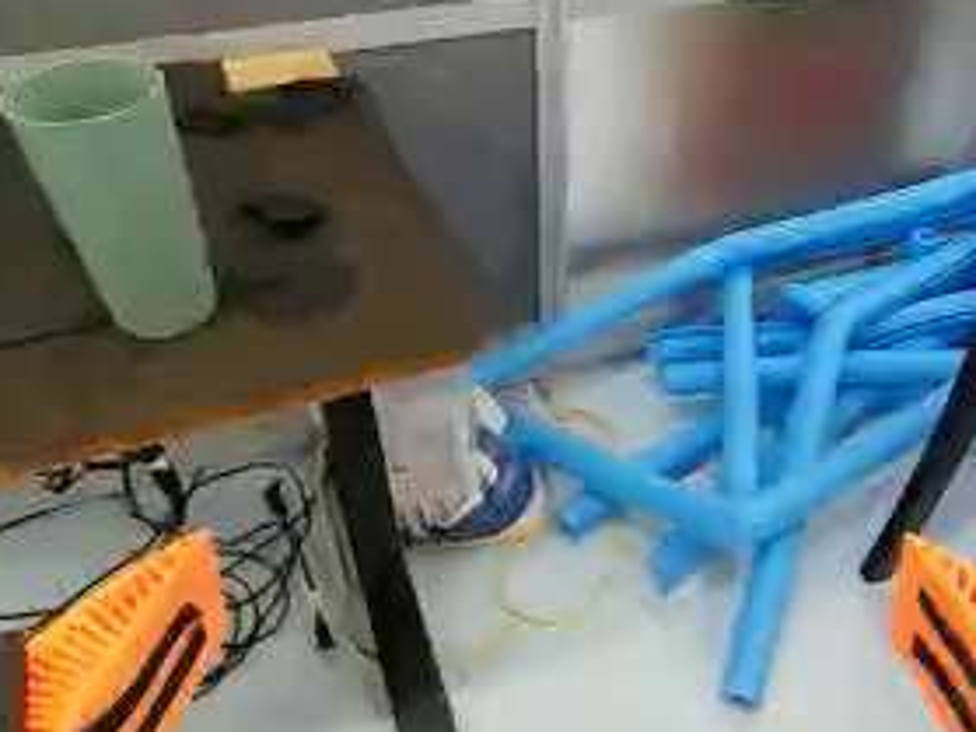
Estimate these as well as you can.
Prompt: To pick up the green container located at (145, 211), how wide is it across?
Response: Around 8.1 centimeters.

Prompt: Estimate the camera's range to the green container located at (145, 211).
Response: Around 53.6 centimeters.

